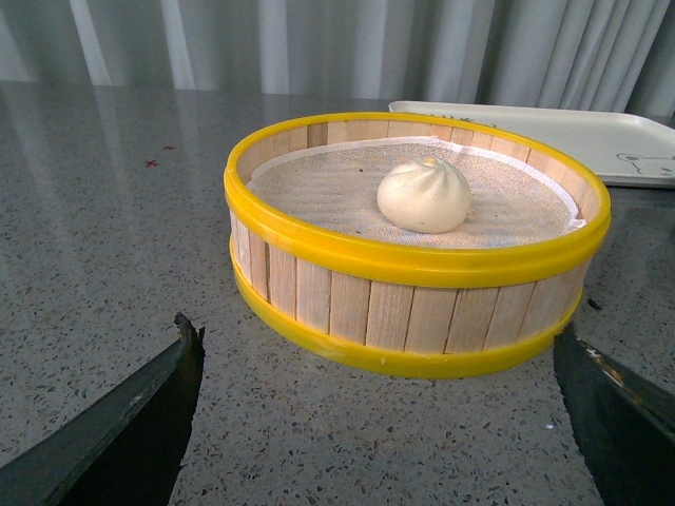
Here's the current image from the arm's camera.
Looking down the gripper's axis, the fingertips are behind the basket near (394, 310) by 65 millimeters.
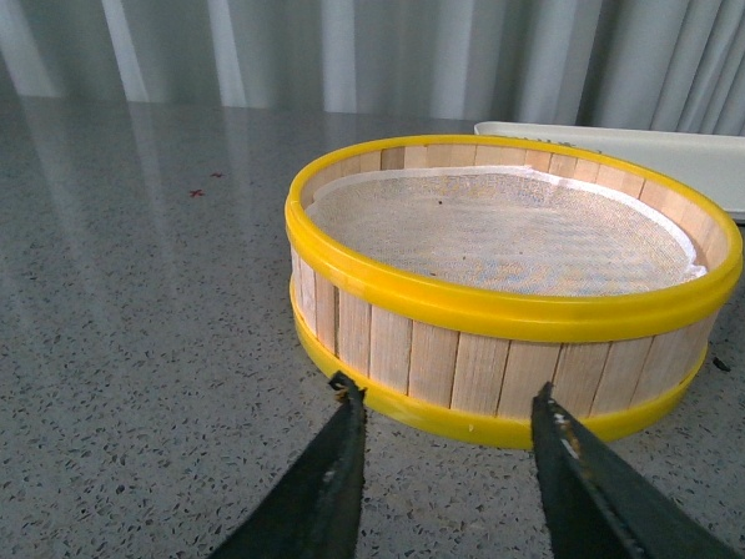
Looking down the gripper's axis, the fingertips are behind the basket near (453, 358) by 69 millimeters.
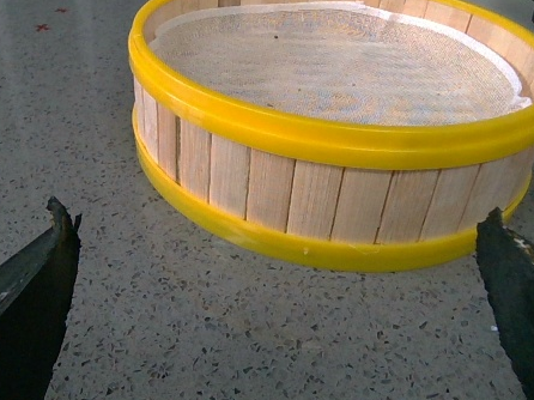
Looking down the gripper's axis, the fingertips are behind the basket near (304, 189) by 68 millimeters.
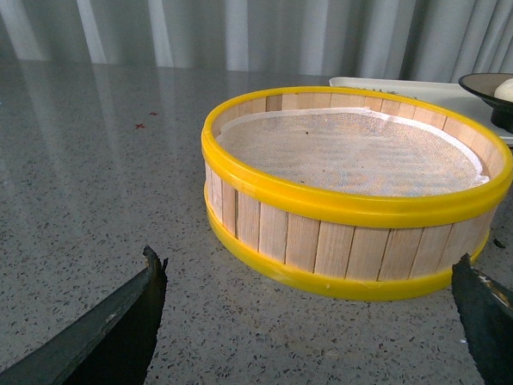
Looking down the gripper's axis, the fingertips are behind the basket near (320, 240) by 70 millimeters.
